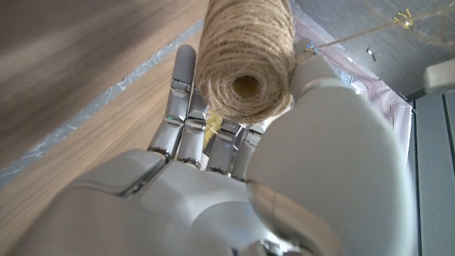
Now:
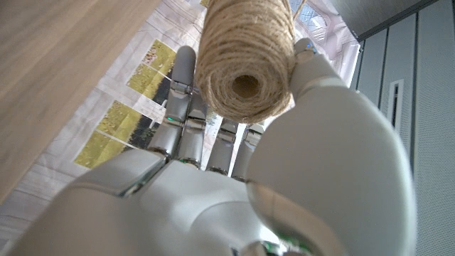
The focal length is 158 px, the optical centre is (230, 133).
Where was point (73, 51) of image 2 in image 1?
[157, 112]
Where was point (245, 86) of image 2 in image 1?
moved
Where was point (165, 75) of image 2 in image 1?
[215, 131]
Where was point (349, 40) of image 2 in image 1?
[397, 101]
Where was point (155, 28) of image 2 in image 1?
hidden
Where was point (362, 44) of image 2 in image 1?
[412, 105]
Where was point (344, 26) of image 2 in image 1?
[388, 89]
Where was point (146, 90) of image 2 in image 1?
hidden
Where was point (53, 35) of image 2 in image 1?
[151, 103]
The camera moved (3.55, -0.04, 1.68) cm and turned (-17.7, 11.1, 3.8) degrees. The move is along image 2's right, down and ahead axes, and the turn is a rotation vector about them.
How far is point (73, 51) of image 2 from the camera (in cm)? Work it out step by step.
Same point in image 1: (157, 112)
Lens distortion: small, but non-square pixels can throw off triangulation
Depth by eye ≈ 25.6 cm
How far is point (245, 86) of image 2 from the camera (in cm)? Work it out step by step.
Same point in image 1: it moved, so can't triangulate
Depth by eye ≈ 9.9 cm
